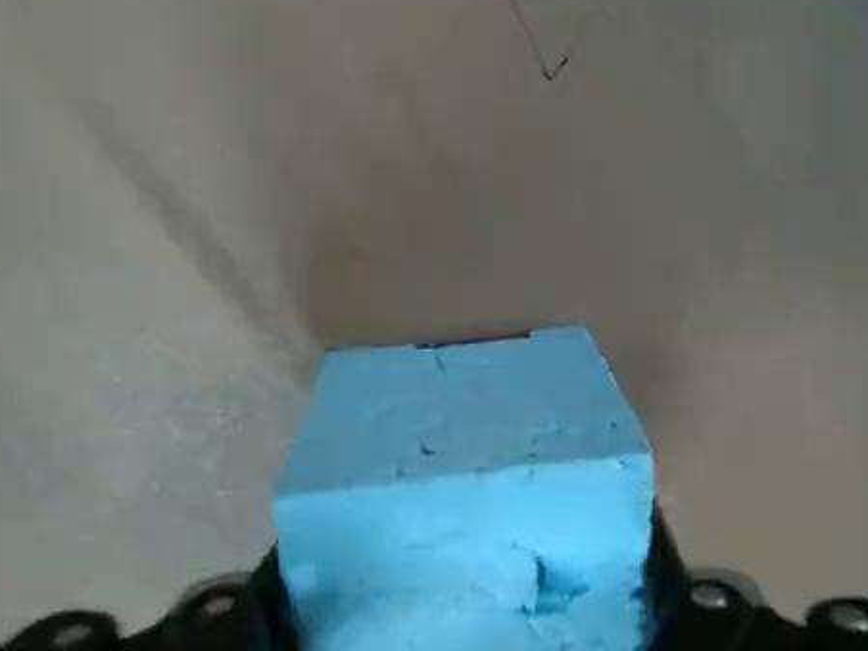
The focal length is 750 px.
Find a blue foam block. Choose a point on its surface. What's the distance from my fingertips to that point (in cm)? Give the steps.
Where the fingertips would meet: pixel (486, 515), depth ≈ 15.6 cm
Blue foam block: pixel (461, 509), depth ≈ 11.5 cm
Ahead = object depth − fingertip depth = 11.5 − 15.6 = -4.1 cm
Right of the fingertips ≈ -0.1 cm
Down from the fingertips ≈ -1.5 cm
Straight-line distance = √(ahead² + right² + down²) = √((-4.1)² + (-0.1)² + (-1.5)²) = 4.4 cm
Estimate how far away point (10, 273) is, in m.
0.155
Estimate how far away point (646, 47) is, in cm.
15.8
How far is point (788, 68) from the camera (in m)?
0.163
